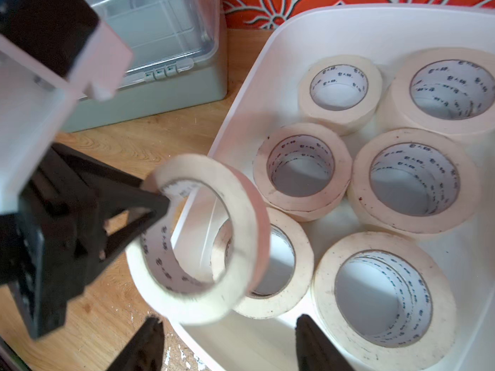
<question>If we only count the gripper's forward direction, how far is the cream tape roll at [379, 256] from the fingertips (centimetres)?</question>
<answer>14.0 cm.</answer>
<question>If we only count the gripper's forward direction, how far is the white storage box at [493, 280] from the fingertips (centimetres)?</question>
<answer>11.7 cm.</answer>
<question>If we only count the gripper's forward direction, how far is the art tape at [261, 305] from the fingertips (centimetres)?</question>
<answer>11.5 cm.</answer>
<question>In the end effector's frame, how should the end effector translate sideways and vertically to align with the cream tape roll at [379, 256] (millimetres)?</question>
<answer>Right: 161 mm, down: 82 mm.</answer>
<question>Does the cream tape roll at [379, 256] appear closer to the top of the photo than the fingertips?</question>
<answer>Yes.</answer>
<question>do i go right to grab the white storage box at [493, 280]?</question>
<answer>Yes.</answer>
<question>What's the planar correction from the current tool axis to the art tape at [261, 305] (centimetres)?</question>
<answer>Right: 3.4 cm, down: 12.3 cm.</answer>
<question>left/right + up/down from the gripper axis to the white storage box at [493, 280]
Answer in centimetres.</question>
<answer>Right: 26.4 cm, down: 9.0 cm.</answer>
